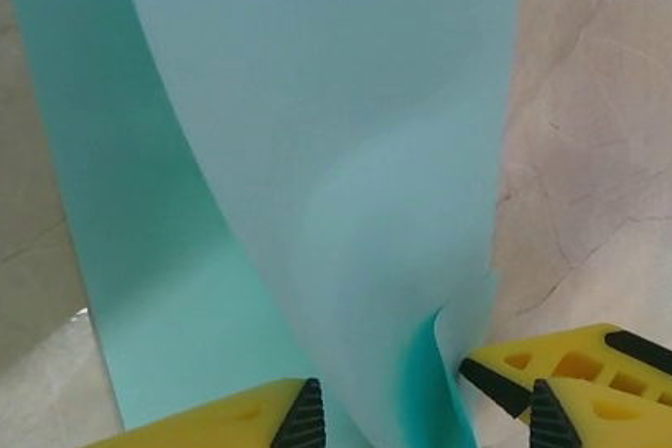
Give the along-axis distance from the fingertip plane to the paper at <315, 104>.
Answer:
0.037 m
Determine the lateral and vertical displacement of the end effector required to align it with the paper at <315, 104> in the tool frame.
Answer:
left: 0.019 m, up: 0.033 m
